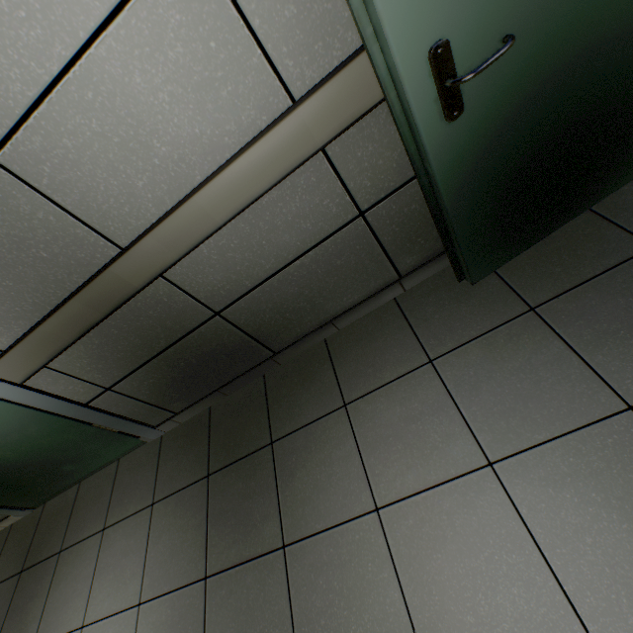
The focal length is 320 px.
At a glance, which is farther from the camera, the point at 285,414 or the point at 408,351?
the point at 285,414

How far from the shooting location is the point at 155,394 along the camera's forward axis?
2.09m

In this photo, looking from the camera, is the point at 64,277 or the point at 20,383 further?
the point at 20,383

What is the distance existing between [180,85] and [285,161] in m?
0.40

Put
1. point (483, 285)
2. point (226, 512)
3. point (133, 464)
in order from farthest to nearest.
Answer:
point (133, 464), point (226, 512), point (483, 285)

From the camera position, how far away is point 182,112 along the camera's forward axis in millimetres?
1067

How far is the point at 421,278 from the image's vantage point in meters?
1.83

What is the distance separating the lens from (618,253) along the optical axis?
1357 millimetres

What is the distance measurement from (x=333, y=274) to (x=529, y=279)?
3.10 feet

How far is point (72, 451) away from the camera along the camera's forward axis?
2.34 m

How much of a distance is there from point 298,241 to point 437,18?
0.90m

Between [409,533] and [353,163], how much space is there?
4.92 ft

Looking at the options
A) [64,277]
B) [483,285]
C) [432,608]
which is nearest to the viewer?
[432,608]

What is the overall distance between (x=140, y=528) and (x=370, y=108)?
2.65m

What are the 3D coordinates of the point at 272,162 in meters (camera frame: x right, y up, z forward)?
(-0.17, 0.58, 1.19)

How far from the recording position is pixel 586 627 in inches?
35.5

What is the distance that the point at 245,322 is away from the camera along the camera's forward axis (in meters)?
1.81

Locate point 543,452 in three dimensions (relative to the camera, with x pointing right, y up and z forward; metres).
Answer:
(0.83, -0.49, 1.15)

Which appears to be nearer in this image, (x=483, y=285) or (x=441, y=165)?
(x=441, y=165)

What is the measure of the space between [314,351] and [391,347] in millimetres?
517

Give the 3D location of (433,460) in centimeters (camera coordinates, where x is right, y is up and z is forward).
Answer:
(49, -60, 133)

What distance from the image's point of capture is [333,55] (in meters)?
1.05

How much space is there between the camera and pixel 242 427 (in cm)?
201
